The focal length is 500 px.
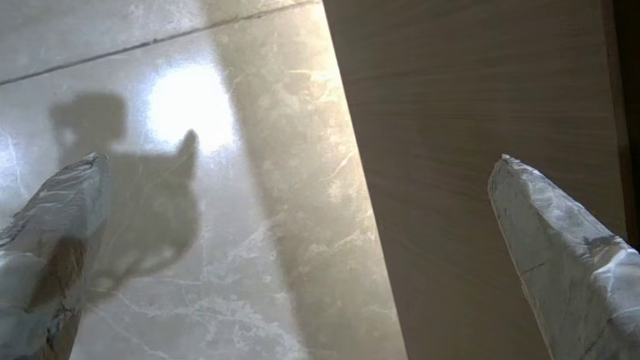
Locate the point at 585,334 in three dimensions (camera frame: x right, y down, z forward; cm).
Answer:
(4.3, 2.5, 8.7)

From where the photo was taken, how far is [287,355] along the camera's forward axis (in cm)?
69.6

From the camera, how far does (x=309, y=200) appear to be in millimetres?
678

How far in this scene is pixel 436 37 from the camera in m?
0.30

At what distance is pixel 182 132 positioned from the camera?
24.11 inches

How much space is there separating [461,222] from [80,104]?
1.492 feet

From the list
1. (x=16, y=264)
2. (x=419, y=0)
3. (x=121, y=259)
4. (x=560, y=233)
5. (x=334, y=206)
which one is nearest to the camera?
(x=16, y=264)

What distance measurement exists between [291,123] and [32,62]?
1.034 feet

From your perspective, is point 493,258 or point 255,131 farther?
point 255,131

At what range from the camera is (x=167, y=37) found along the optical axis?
595mm

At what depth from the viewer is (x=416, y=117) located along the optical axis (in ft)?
1.13

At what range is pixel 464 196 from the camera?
319 mm

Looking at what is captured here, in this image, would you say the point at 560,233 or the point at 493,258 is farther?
the point at 493,258

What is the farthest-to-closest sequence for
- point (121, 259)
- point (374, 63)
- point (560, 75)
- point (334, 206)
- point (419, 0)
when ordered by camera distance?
1. point (334, 206)
2. point (121, 259)
3. point (374, 63)
4. point (419, 0)
5. point (560, 75)

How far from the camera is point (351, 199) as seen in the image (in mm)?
698

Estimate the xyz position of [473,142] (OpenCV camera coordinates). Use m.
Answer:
(0.084, -0.020, 0.293)

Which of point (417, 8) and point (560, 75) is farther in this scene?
point (417, 8)

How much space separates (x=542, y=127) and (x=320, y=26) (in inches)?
18.09

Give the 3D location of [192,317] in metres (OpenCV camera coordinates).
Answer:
(-0.168, 0.181, 0.645)

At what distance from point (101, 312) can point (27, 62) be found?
312mm

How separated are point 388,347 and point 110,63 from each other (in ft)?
1.79

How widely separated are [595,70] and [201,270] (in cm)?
53.0

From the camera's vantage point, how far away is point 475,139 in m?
0.29
